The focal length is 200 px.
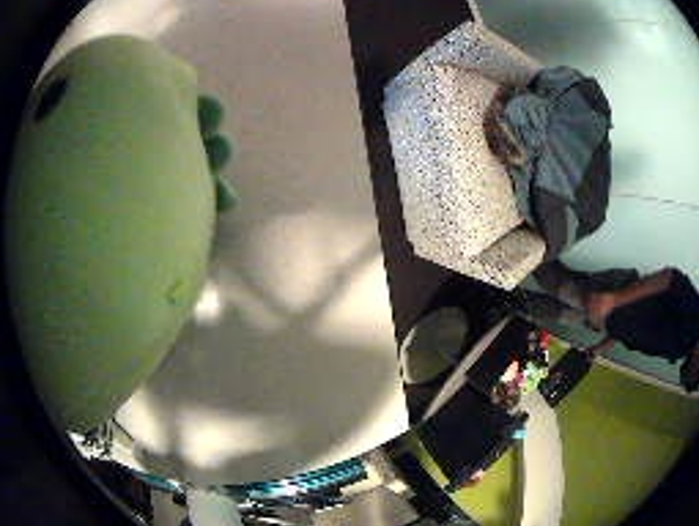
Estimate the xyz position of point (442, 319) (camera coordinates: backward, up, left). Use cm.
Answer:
(-126.4, -38.8, -60.7)

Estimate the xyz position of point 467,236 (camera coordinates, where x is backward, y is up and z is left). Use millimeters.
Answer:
(-584, 77, -375)

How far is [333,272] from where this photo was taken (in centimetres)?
12.1

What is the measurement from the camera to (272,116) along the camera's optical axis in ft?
0.286

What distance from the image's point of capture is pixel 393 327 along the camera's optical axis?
5.85 inches

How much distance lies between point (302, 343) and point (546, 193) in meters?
0.922

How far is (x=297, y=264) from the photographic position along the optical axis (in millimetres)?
113

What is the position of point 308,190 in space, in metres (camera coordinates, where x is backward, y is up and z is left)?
(-0.104, 0.038, 0.023)

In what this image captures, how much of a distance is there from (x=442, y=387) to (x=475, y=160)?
2.862 feet

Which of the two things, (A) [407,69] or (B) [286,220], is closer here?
(B) [286,220]

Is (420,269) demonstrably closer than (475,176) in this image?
No

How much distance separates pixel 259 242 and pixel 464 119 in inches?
26.75

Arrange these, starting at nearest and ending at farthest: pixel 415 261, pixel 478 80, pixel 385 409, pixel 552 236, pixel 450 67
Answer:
pixel 385 409 → pixel 450 67 → pixel 478 80 → pixel 552 236 → pixel 415 261

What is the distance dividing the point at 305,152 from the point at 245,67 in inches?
2.44

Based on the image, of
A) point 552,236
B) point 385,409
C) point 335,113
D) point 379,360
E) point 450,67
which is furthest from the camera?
point 552,236

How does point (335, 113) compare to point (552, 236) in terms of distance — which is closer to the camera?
point (335, 113)

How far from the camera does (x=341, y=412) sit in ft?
0.510

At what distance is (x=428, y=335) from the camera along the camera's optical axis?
1.261 m

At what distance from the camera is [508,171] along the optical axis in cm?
58.3

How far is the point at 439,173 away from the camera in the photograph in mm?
584

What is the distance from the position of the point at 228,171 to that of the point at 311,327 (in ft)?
0.325

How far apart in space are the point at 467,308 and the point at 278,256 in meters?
1.624

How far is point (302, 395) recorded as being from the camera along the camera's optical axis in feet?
0.453
